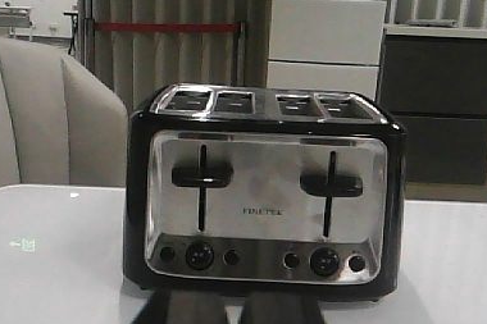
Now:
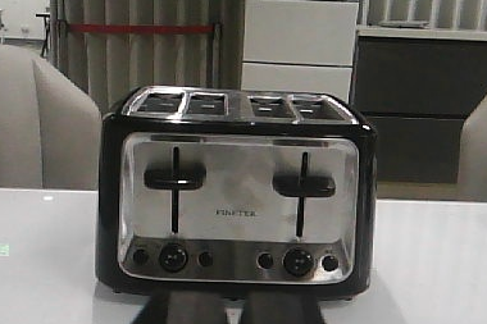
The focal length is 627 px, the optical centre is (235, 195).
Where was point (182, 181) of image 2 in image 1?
[209, 179]
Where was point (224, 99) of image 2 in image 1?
[252, 97]
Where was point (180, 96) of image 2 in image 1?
[207, 94]
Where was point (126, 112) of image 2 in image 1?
[154, 109]
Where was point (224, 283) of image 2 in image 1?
[251, 282]
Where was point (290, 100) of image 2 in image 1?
[317, 99]
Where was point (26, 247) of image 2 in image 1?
[53, 243]
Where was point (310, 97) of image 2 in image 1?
[338, 96]
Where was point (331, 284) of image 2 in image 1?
[357, 285]
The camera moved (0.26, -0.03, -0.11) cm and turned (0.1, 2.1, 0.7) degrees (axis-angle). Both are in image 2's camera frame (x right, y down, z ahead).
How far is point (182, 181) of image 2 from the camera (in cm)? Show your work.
In image 1: (209, 179)
Lens distortion: small
Corrected for the turn = (209, 179) rotated by (-0.1, -2.1, -0.7) degrees = (186, 181)
Disparity in x = 186 - 182 = 4 px, too small to triangulate
Depth by eye ~ 54.7 cm
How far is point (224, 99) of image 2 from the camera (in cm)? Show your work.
In image 1: (252, 97)
Lens distortion: small
Corrected for the turn = (252, 97) rotated by (-0.1, -2.1, -0.7) degrees = (228, 98)
Disparity in x = 228 - 224 = 4 px, too small to triangulate
Depth by eye ~ 68.9 cm
